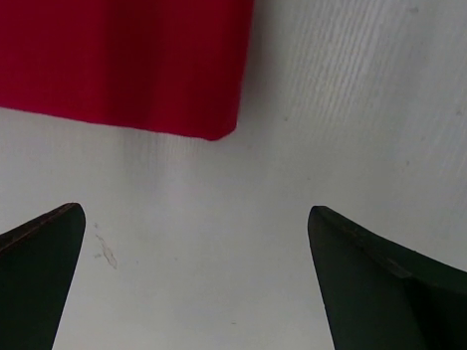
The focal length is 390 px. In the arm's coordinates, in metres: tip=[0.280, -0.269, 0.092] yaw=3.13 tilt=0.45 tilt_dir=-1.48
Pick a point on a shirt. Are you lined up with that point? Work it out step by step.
Shirt: at (76, 12)
Going straight down, the gripper lands at: (206, 143)
Gap right in the picture ≈ -0.058 m
Gap up in the picture ≈ 0.067 m
Picture right, in the arm's axes = (cos(yaw), sin(yaw)) = (cos(3.13), sin(3.13)) = (-1.000, 0.012)
Picture up, in the arm's axes = (-sin(yaw), cos(yaw)) = (-0.012, -1.000)
Move = gap right × picture right + gap up × picture up = -0.058 × (-1.000, 0.012) + 0.067 × (-0.012, -1.000) = (0.057, -0.068) m
Goal = tip + move = (0.280, -0.269) + (0.057, -0.068) = (0.337, -0.337) m
Length of the move = √(0.057² + (-0.068)²) = 0.089 m
Lined up (within 0.02 m)? 0.089 ≥ 0.02, so no
